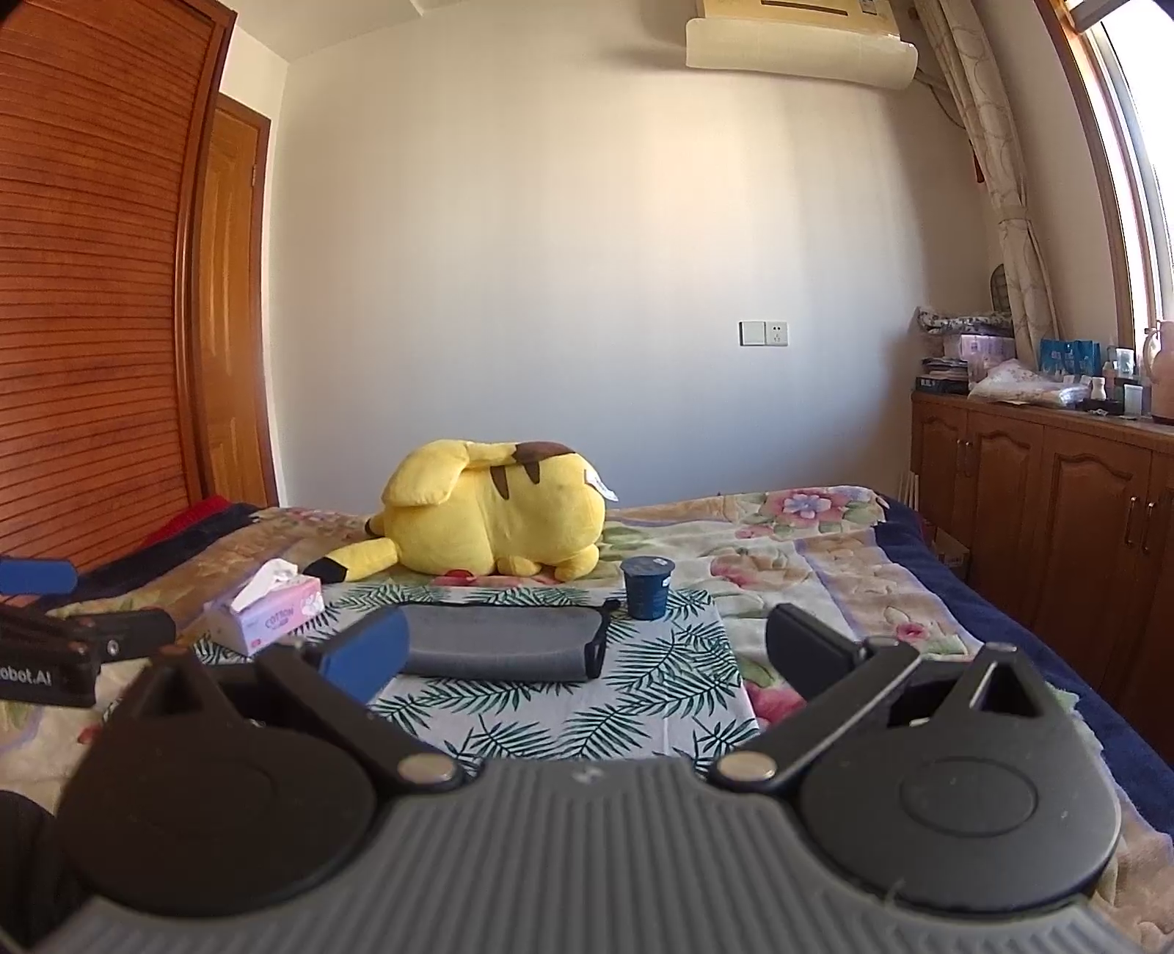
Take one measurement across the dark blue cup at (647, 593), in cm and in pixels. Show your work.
True size ≈ 8.1 cm
Edge pixels: (647, 556), (647, 619)
Size in the image = 619 − 556 = 63 px
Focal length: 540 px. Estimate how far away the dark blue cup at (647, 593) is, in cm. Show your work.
Distance from the camera = focal length × true size / size in the image = 540 × 8.1 / 63 = 69.4 cm
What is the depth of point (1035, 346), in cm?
123.8
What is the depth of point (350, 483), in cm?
204.3
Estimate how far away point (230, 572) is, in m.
0.80
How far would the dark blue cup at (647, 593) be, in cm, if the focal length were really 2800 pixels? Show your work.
Distance from the camera = focal length × true size / size in the image = 2800 × 8.1 / 63 = 360.0 cm
